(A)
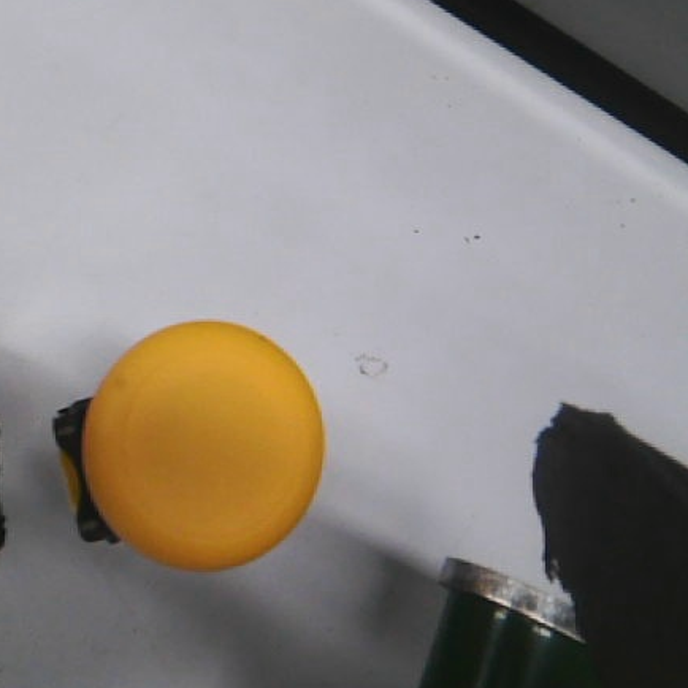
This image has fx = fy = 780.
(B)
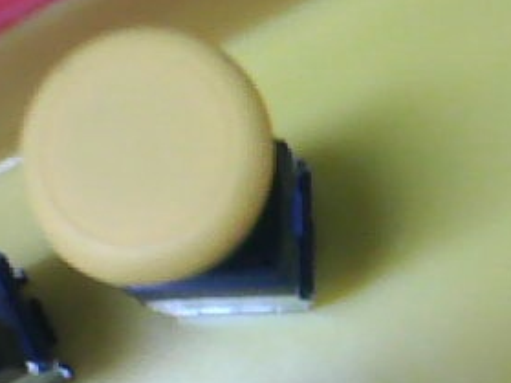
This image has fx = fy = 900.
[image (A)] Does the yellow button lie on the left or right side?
Left
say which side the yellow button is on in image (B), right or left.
Left
